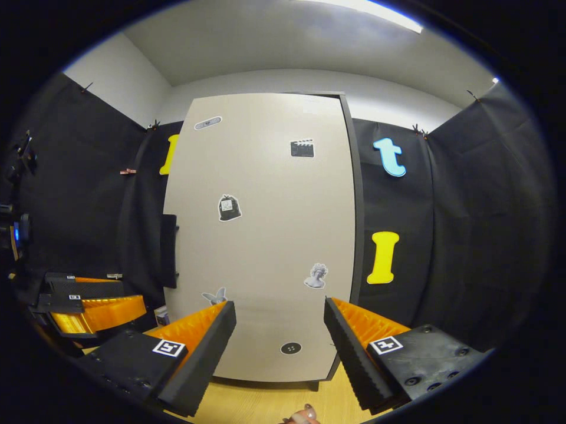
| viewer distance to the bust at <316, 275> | 12.3 inches |
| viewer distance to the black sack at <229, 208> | 13.1 inches |
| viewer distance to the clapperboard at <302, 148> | 13.8 inches |
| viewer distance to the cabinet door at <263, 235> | 12.8 inches |
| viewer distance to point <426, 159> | 37.4 inches |
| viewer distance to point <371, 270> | 34.3 inches |
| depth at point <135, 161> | 37.4 inches |
